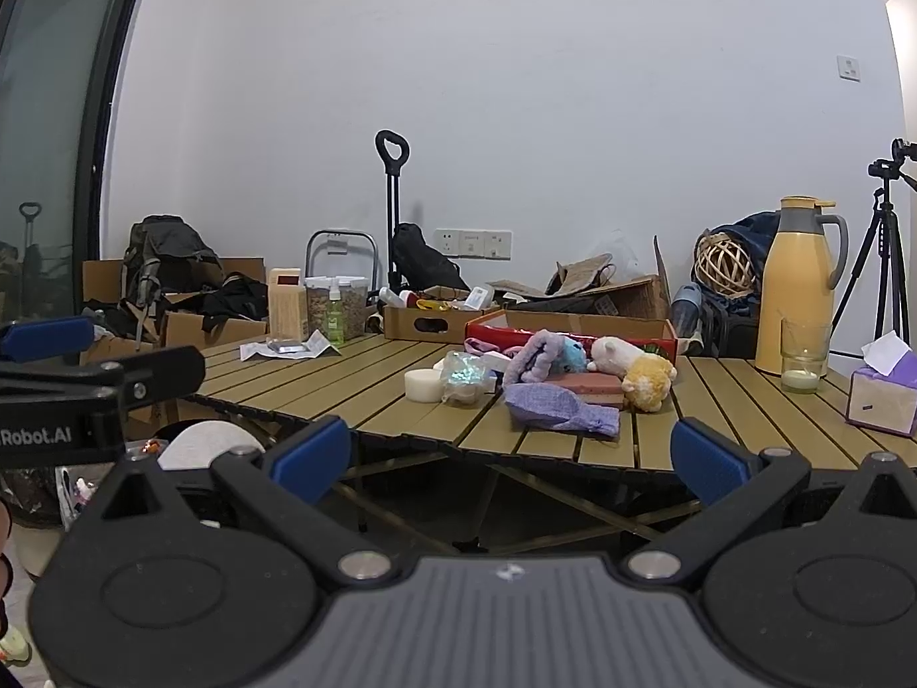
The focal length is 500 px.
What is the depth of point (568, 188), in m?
1.492
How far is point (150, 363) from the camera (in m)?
0.136
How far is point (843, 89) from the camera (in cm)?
126.1
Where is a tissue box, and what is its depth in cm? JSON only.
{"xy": [892, 401], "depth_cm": 45.0}
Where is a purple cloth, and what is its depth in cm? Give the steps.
Position in the image: (538, 405)
Edge pixels: (504, 400), (619, 417)
Size in the image = √((619 - 504)² + (417 - 400)²) = 116 px
Actual size ≈ 12.9 cm
Distance from the camera = focal length × actual size / size in the image = 500 × 12.9 / 116 = 55.6 cm
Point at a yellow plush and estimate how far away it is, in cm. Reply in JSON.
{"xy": [648, 377], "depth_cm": 57.4}
